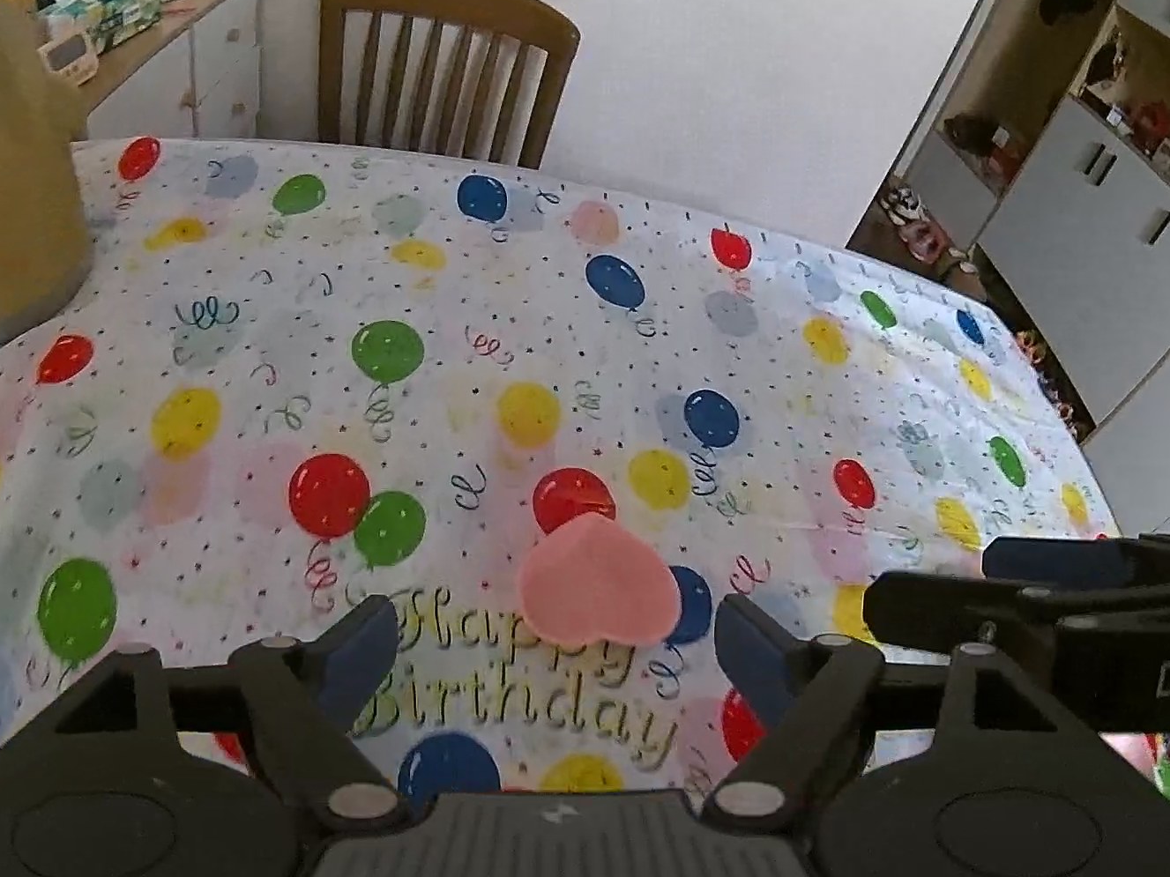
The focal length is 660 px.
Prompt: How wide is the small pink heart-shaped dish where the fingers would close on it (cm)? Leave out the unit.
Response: 7.7

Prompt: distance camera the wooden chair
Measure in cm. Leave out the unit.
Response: 101.4

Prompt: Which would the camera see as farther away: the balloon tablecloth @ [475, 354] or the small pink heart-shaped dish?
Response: balloon tablecloth

